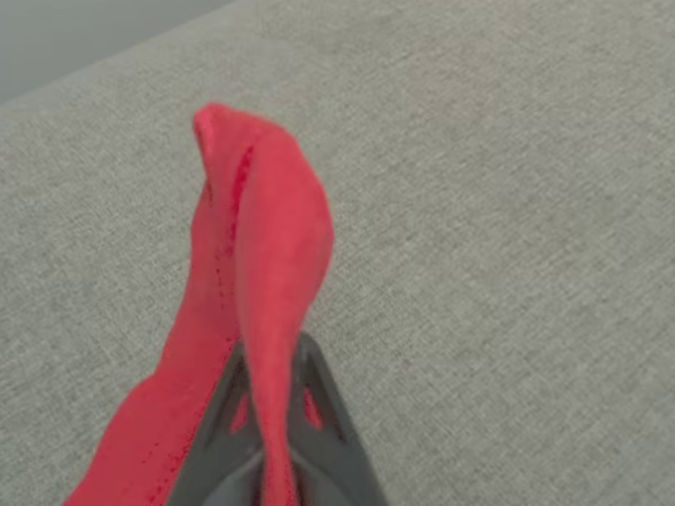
Prompt: Does the camera see point (459, 468) from a shorter distance than point (441, 319)?
Response: Yep.

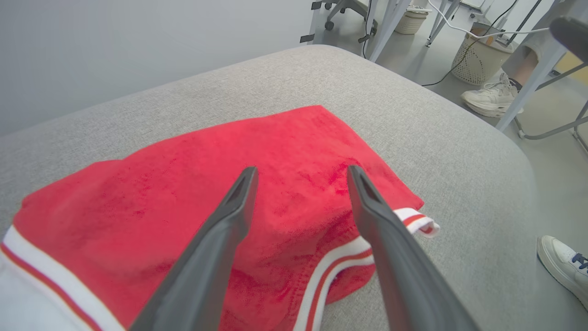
Prompt: Does the camera see point (119, 140) from a shorter distance than point (118, 35)?
Response: Yep.

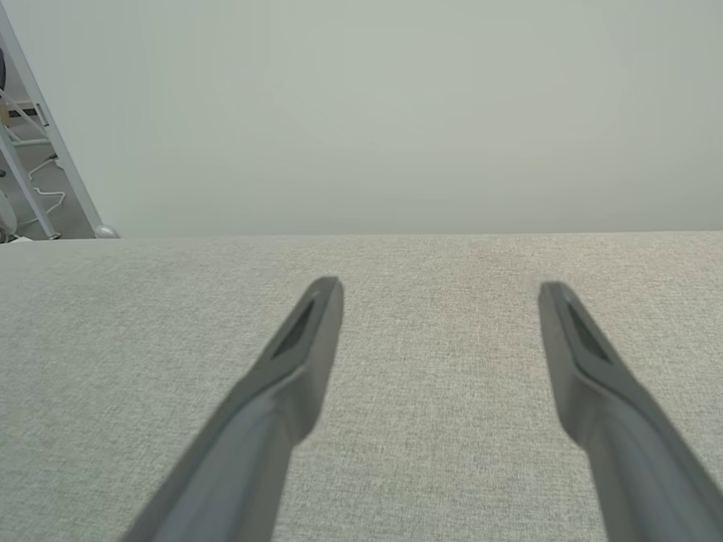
Prompt: Does the camera see point (417, 430) from a shorter distance than point (410, 70)?
Response: Yep.

